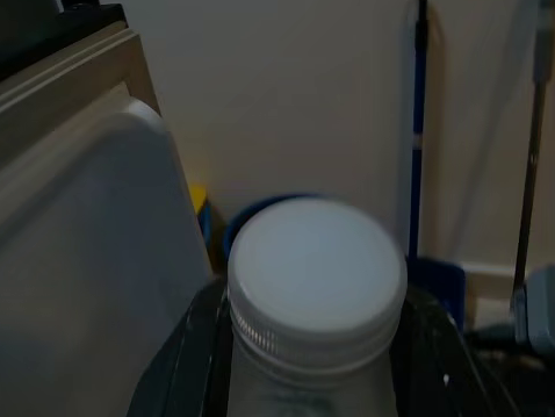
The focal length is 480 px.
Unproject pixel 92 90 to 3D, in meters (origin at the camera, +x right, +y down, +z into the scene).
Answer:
(-0.119, -0.076, 0.300)

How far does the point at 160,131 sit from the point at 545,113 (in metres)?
0.865

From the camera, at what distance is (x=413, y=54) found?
36.38 inches

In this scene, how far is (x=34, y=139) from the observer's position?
0.856 feet

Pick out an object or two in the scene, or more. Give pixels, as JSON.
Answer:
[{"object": "jar", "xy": [311, 373]}]

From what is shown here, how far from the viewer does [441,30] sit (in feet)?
2.911

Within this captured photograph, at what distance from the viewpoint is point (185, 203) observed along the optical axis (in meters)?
0.358

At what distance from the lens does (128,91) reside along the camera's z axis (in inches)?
13.15

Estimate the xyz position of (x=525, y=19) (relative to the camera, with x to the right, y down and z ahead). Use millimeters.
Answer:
(453, -346, 843)

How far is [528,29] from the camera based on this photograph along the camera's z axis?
0.851 metres

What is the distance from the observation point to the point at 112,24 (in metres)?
0.321

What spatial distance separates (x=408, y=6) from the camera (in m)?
0.878
